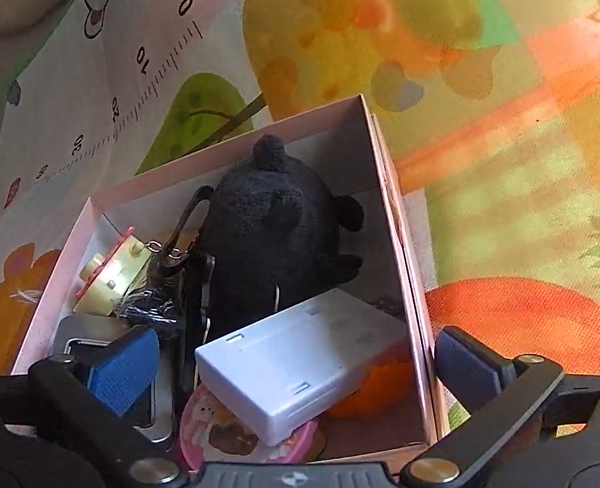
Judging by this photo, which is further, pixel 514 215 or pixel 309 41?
pixel 309 41

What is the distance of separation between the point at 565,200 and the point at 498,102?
0.077 metres

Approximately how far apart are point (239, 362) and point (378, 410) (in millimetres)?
54

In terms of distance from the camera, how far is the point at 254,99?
0.381m

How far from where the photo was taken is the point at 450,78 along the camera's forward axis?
10.97 inches

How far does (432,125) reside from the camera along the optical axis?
284mm

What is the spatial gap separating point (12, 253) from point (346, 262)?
0.392m

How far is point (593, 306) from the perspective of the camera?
18.4cm

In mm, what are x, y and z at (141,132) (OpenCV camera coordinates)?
(-175, -121, 494)

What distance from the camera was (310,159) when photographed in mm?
278

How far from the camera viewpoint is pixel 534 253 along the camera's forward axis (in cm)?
21.6

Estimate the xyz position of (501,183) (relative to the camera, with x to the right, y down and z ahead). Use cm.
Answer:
(11.3, -3.3, 24.8)

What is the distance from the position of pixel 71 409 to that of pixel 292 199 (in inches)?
5.87

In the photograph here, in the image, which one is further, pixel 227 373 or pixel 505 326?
pixel 505 326

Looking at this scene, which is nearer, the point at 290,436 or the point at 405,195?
the point at 290,436

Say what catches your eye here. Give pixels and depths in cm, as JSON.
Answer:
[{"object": "play mat", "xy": [543, 107], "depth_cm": 24.2}]

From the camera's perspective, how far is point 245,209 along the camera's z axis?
0.221 meters

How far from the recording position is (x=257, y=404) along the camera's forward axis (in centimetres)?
15.1
